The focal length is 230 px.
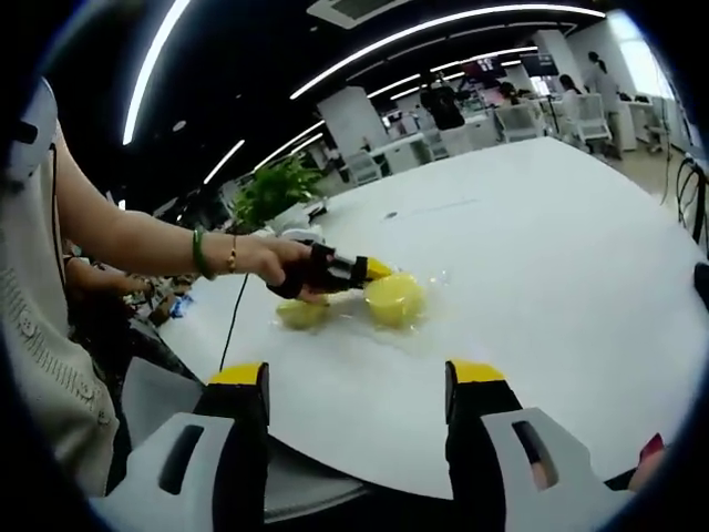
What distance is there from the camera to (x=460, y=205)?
1.684 ft

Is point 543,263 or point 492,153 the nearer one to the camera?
point 543,263

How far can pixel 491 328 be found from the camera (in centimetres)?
22.3

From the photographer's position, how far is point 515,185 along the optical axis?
0.461 m

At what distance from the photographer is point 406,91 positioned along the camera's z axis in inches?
183.11

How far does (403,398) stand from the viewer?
0.679 feet

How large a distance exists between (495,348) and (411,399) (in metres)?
0.101

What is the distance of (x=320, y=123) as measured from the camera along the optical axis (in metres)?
4.811

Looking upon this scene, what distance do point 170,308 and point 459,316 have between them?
58.90 inches

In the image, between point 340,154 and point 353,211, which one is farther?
point 340,154

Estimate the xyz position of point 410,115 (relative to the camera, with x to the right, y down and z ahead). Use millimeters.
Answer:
(1297, -3505, 4717)

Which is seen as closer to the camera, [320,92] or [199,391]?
[199,391]

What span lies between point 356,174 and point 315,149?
2.246 meters

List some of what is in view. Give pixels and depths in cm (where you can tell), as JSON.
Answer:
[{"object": "white table", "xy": [543, 244], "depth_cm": 27.2}, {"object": "black cable", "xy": [234, 315]}, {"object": "green plant", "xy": [271, 195], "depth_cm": 79.1}, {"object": "rounder block", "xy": [397, 300], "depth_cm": 29.7}, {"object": "smaller block", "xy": [301, 315], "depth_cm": 38.6}]

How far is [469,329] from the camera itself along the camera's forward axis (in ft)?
0.784

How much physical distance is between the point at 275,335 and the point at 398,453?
327mm

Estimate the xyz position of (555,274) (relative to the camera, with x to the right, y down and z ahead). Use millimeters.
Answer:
(257, 15, 221)

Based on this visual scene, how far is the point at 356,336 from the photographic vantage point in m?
0.322
